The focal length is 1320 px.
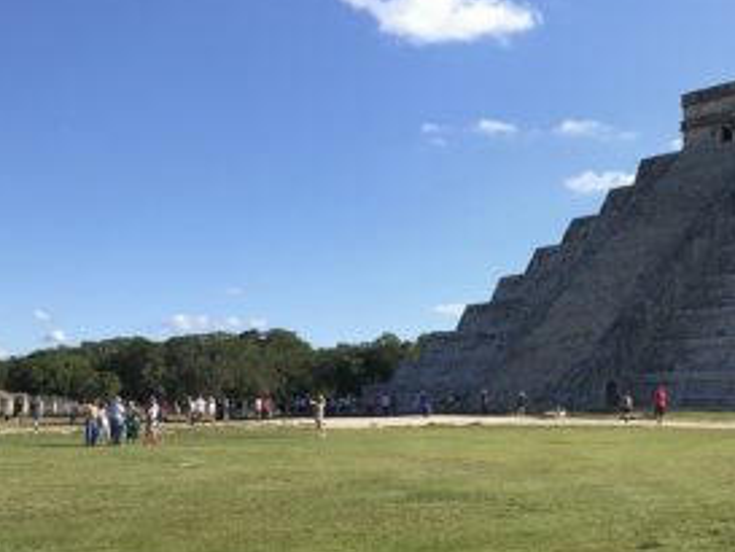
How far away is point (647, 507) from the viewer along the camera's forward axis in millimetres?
13039

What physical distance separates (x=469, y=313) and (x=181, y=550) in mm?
54194

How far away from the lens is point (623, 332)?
51527mm

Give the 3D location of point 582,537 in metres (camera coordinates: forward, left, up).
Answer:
(11.12, -1.82, -2.23)

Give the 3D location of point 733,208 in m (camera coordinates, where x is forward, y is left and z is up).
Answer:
(56.96, -16.03, 3.13)

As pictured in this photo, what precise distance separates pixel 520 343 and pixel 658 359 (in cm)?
839

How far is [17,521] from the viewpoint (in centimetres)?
1426

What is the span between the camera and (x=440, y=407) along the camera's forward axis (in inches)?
2167

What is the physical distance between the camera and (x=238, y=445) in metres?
27.3

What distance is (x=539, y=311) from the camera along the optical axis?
199ft

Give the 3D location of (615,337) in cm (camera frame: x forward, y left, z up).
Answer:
(5125, -964, -235)

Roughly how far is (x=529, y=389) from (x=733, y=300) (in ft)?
29.2

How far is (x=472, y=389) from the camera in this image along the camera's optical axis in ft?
188

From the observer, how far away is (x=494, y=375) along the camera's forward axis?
2224 inches

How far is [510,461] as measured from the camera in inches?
805
